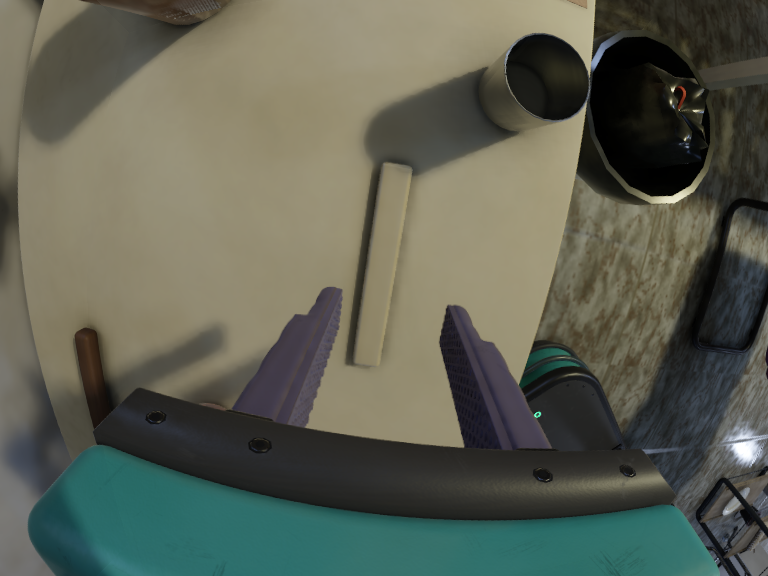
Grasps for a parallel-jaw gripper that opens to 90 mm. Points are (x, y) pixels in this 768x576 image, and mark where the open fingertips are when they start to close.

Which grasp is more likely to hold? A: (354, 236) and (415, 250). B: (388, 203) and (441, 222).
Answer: A

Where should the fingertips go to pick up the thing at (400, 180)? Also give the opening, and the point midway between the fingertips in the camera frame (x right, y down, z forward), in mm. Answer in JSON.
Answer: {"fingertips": [[349, 265], [409, 274]], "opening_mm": 46, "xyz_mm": [-3, -13, 283]}

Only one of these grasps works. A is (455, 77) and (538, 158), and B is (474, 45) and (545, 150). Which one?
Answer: B

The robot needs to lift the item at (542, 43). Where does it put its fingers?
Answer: [[497, 37], [561, 137]]

